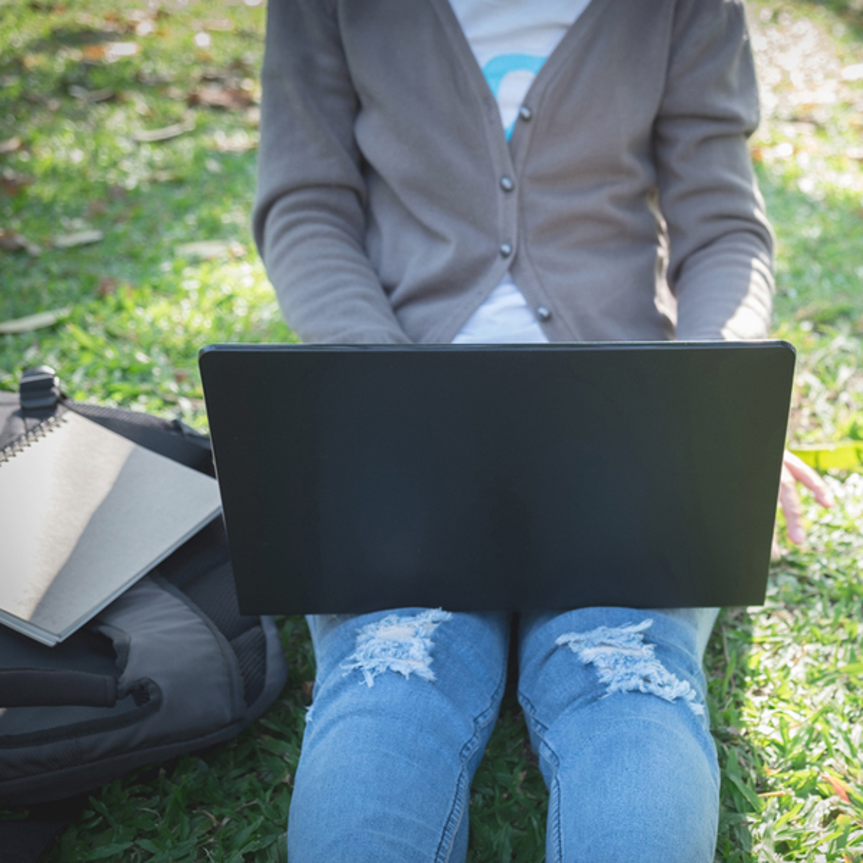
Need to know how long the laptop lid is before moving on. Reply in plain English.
It comes to about 31.8 centimeters.
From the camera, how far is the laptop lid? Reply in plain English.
Depth: 73.2 centimeters.
